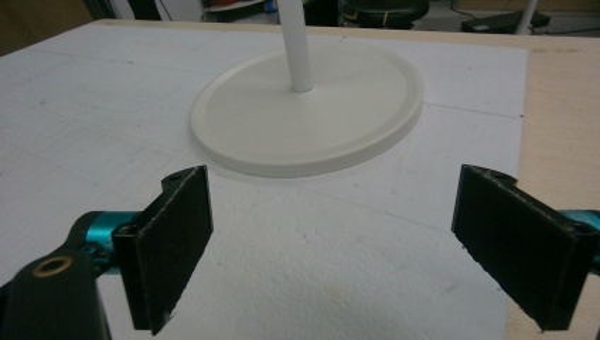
the spot at pixel (200, 186) distance from lens ... 9 cm
measured depth of the spot at pixel (428, 159) ... 20 cm
the spot at pixel (200, 186) → the spot at pixel (45, 98) length ... 42 cm
closest to lens, the spot at pixel (515, 53) or the spot at pixel (415, 320) ... The spot at pixel (415, 320)
estimated 3D distance, the spot at pixel (428, 159) to the spot at pixel (515, 53) ... 18 cm
